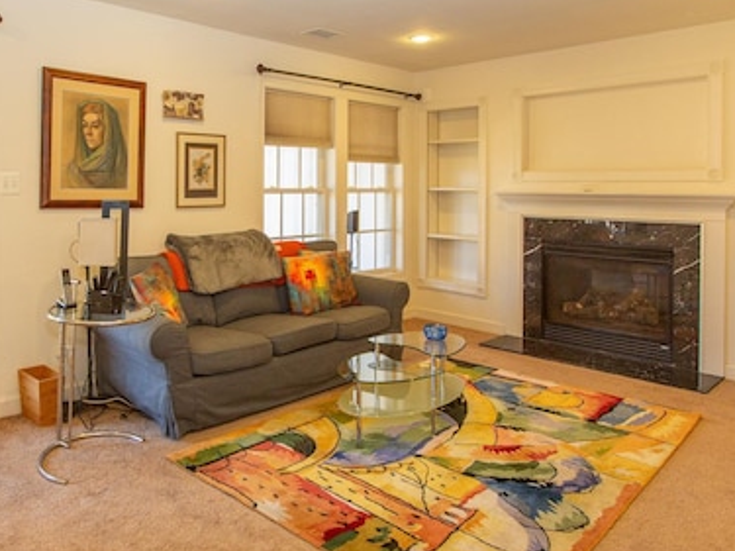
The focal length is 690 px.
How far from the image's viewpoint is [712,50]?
508 centimetres

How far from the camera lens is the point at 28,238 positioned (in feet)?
12.1

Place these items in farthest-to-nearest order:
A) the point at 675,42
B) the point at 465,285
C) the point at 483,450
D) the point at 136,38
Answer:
the point at 465,285 → the point at 675,42 → the point at 136,38 → the point at 483,450

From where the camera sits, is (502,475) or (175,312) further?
(175,312)

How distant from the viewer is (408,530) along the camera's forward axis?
8.53 feet

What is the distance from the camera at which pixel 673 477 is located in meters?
3.27

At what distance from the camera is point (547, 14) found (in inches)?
184

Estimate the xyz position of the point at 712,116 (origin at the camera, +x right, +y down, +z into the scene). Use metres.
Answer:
(2.30, -1.07, 5.08)

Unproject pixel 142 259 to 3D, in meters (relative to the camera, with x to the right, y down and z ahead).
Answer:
(-1.37, -0.10, 4.03)

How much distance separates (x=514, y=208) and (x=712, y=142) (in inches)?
58.2

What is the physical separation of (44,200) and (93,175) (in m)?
0.35

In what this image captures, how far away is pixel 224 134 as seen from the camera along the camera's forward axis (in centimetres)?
481

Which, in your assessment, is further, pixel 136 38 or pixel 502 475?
pixel 136 38

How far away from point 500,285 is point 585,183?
3.66 feet

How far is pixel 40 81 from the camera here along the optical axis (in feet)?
12.1

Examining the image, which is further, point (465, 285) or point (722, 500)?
point (465, 285)

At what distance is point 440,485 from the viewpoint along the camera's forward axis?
3.00 metres

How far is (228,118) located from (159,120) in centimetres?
61

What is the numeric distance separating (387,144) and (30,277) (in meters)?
3.59

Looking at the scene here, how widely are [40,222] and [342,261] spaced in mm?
2063

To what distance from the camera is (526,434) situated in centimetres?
370

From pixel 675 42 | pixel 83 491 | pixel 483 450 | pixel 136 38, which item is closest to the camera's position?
pixel 83 491

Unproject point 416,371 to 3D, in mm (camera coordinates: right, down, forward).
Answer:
(266, 550, 3962)
